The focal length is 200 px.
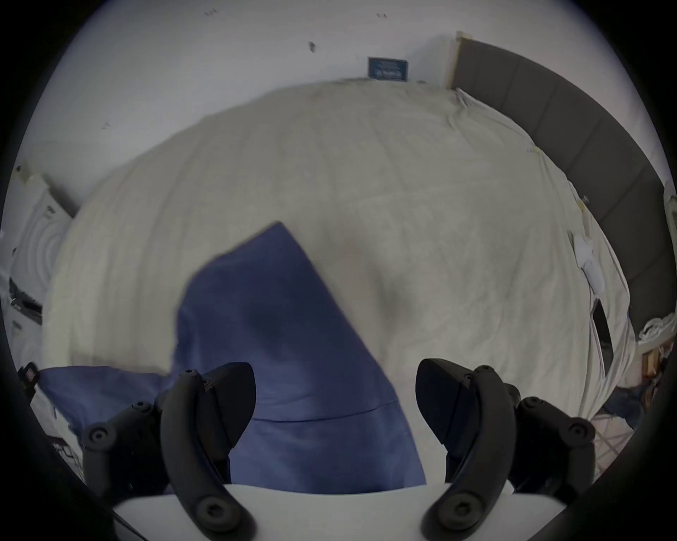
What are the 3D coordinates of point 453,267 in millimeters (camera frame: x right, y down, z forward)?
(119, -3, 187)

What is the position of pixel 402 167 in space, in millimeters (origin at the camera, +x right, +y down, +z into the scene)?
(92, -149, 255)

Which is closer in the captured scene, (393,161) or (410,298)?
(410,298)

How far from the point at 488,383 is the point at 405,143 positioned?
354mm

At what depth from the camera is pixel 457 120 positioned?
1.118 ft

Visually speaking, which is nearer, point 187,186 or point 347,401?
point 347,401

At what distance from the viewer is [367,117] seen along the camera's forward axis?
1.109ft

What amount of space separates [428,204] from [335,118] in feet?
0.941

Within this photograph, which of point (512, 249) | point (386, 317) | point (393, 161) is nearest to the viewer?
point (386, 317)

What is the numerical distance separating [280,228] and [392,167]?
0.587 feet

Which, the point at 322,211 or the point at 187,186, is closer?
the point at 322,211

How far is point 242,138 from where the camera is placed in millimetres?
329

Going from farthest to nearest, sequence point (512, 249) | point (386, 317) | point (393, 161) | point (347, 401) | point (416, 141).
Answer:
point (416, 141), point (393, 161), point (512, 249), point (386, 317), point (347, 401)

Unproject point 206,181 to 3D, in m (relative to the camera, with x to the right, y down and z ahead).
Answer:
(-0.223, -0.152, 0.269)

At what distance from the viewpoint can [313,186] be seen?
24.3 cm

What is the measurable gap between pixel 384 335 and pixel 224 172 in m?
0.339

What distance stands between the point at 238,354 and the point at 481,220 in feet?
1.029

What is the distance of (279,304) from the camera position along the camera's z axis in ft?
0.563

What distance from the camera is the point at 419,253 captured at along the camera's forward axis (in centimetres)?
19.6

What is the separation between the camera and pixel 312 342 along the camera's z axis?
15.7 centimetres

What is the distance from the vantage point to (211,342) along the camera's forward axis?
0.522ft

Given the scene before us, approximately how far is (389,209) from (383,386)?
0.605 feet

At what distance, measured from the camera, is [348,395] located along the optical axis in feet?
0.457
